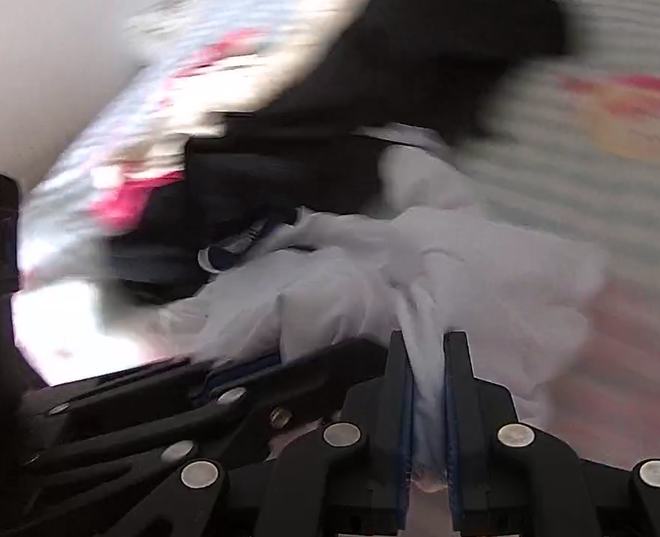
Can you see whether the spot at (x=98, y=253) or the spot at (x=490, y=517) is farther from the camera?
The spot at (x=98, y=253).
Please estimate how far the spot at (x=98, y=253) lies from the spot at (x=357, y=500). Use metres.
Roughly 0.542 m.
How far does the spot at (x=631, y=323) lie from the point of view of this shot in metres?
Roughly 0.234 m.
